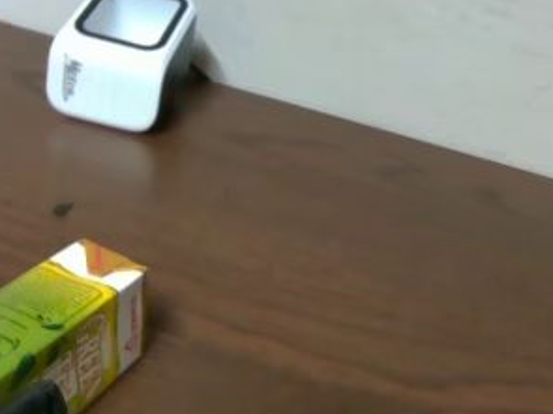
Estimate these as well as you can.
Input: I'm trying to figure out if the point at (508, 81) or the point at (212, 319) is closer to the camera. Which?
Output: point at (212, 319)
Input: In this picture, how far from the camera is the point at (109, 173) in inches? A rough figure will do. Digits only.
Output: 18
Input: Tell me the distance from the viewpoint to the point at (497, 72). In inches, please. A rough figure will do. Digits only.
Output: 22
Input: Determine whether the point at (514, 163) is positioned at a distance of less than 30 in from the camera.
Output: Yep.
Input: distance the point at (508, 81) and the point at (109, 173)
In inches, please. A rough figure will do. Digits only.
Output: 15
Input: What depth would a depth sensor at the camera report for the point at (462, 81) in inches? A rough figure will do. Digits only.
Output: 23
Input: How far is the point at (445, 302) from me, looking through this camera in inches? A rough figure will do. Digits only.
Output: 15
